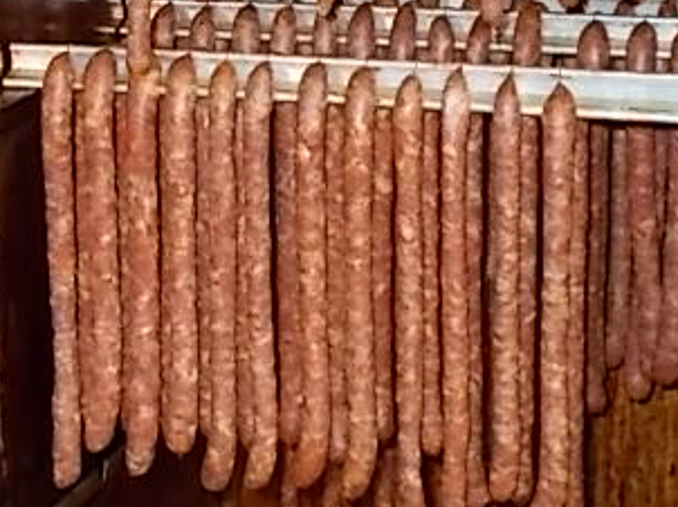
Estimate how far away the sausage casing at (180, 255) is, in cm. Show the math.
Opposite edges: (180, 58), (180, 452)
Real span ≈ 35.7 cm
Span in pixels = 452 - 58 = 394 px
Focal length ≈ 1820 px
Distance = focal length * real span / span in pixels = 1820 * 35.7 / 394 = 164.9 cm
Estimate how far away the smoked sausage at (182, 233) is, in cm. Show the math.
Opposite edges: (180, 58), (180, 452)
Real span ≈ 35.6 cm
Span in pixels = 452 - 58 = 394 px
Distance = focal length * real span / span in pixels = 1820 * 35.6 / 394 = 164.4 cm
